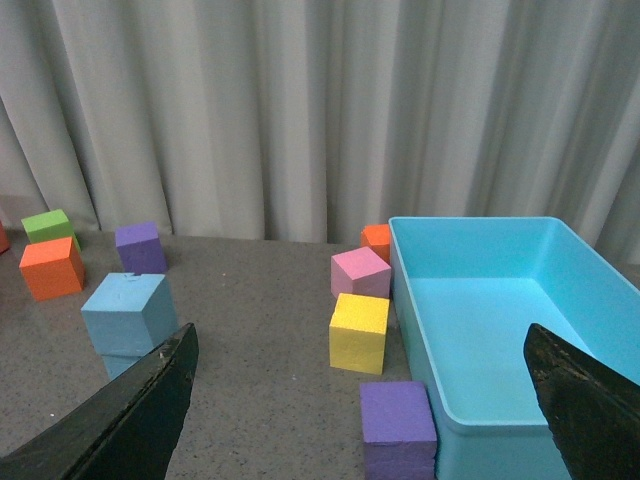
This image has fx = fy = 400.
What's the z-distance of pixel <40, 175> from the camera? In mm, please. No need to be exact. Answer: 670 mm.
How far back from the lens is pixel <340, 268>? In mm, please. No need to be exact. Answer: 520 mm.
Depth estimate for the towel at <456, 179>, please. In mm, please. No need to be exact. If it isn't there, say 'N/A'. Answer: N/A
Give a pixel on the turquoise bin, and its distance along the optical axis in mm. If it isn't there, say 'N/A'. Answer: <480, 300>, 558 mm
